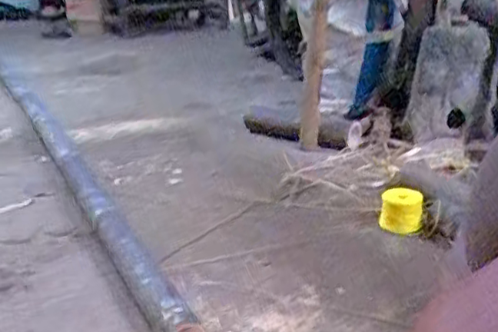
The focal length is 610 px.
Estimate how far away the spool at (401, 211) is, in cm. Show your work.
Edge pixels: (401, 187), (401, 235)
True size ≈ 10.3 cm
Size in pixels = 235 - 187 = 48 px
Depth = focal length · true size / size in pixels = 610 · 10.3 / 48 = 130.9 cm
